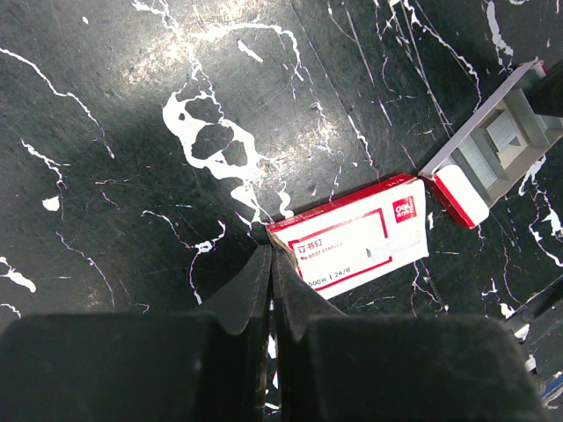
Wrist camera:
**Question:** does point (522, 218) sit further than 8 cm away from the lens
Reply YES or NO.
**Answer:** YES

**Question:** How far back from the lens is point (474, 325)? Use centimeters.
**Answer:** Somewhere near 3.3 cm.

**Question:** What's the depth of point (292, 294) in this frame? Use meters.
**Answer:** The depth is 0.092 m.

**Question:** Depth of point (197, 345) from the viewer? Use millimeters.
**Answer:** Approximately 32 mm.

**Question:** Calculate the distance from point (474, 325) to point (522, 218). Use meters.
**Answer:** Straight line: 0.189 m.

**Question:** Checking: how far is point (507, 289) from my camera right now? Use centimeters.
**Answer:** About 19.6 cm from the camera.

